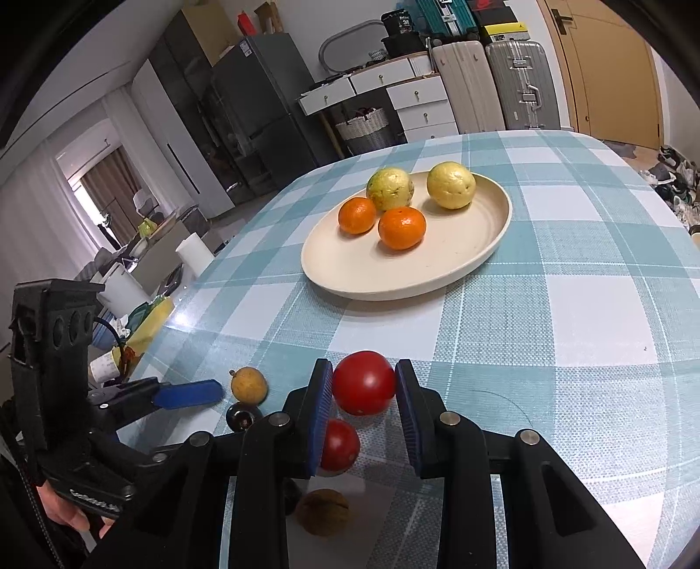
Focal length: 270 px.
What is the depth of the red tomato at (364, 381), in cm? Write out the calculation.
Real size: about 2.9 cm
Edges: (364, 350), (364, 416)
Size in pixels = 416 - 350 = 66 px
Distance = focal length * real size / size in pixels = 270 * 2.9 / 66 = 11.9 cm
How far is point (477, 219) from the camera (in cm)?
24.4
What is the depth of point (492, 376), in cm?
14.6
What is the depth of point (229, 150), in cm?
234.1
